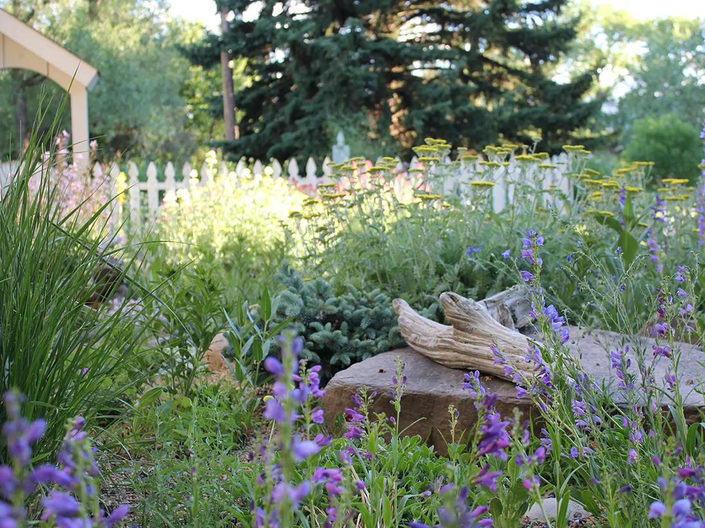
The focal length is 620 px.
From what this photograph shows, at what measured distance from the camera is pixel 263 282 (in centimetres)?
417

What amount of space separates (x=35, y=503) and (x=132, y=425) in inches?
39.4

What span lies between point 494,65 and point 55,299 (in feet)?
51.7

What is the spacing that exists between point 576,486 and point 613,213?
2641mm

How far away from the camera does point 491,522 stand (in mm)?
1313

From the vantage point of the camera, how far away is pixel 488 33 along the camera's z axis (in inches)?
577

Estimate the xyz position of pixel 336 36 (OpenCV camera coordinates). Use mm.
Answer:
(-336, -4870, 13253)

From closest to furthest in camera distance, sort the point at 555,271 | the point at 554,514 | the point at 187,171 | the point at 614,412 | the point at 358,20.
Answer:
1. the point at 554,514
2. the point at 614,412
3. the point at 555,271
4. the point at 187,171
5. the point at 358,20

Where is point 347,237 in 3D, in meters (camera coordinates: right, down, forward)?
(-0.03, -0.17, 3.95)

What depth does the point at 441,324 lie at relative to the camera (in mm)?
3054

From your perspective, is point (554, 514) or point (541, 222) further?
point (541, 222)

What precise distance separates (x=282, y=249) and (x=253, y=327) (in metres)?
2.34

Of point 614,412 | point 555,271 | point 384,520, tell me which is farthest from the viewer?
point 555,271

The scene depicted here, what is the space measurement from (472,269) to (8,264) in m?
2.60

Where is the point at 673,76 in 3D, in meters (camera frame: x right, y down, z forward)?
(19.65, -11.49, 37.48)

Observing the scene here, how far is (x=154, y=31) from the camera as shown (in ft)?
96.3

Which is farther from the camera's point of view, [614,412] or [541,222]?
[541,222]

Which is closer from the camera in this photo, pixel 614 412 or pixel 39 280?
pixel 39 280

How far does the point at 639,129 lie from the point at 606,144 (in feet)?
21.5

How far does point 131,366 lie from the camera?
96.8 inches

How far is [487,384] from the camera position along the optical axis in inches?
101

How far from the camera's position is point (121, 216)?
6.80 meters

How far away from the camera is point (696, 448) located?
188 cm
